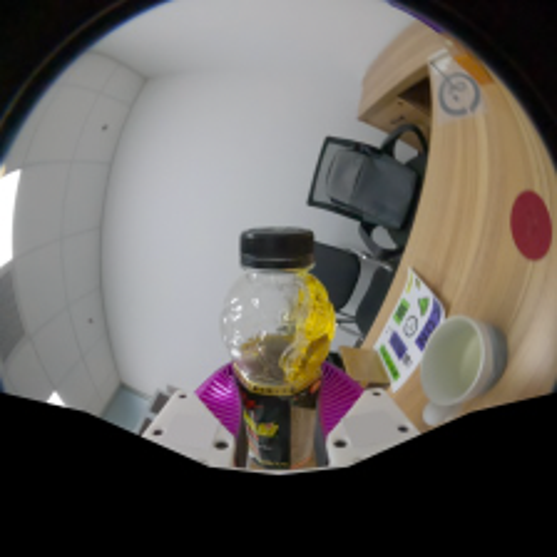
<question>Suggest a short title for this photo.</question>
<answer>Gripper holding a bottle beside a desk</answer>
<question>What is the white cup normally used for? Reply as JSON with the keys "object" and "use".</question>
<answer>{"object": "white cup", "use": "holding drinks"}</answer>
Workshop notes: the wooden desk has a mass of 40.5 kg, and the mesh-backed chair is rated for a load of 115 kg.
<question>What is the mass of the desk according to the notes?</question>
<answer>40.5 kg</answer>
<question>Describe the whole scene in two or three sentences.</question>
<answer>A gripper with purple ribbed fingers holds a clear bottle with a black cap in an office-like room. To the right is a light wooden desk with a white cup, a sheet of colourful printed shapes and a dark red disc on it. Dark chairs stand by the desk, in front of a plain pale wall.</answer>
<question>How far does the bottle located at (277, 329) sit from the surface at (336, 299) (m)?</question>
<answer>1.24 m.</answer>
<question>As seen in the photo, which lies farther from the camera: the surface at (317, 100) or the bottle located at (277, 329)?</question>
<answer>The surface at (317, 100).</answer>
